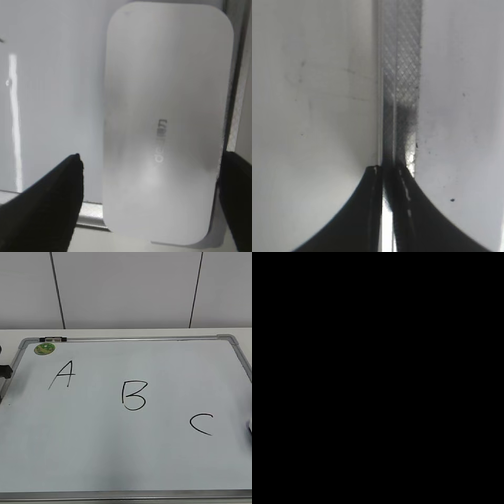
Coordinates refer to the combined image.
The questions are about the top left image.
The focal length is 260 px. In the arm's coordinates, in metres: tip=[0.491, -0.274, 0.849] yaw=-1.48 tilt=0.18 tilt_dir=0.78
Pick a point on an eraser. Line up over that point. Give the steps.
Eraser: pixel (168, 120)
Going straight down, the gripper lands at: (153, 154)
Gap right in the picture ≈ 0.008 m
Gap up in the picture ≈ 0.018 m
Picture right, in the arm's axes = (cos(yaw), sin(yaw)) = (cos(-1.48), sin(-1.48)) = (0.091, -0.996)
Picture up, in the arm's axes = (-sin(yaw), cos(yaw)) = (0.996, 0.091)
Move = gap right × picture right + gap up × picture up = 0.008 × (0.091, -0.996) + 0.018 × (0.996, 0.091) = (0.019, -0.006) m
Target = tip + move = (0.491, -0.274) + (0.019, -0.006) = (0.510, -0.280) m
Distance to move = √(0.019² + (-0.006)²) = 0.01992 m
Lined up already (within 0.02 m)? 0.01992 < 0.02, so yes
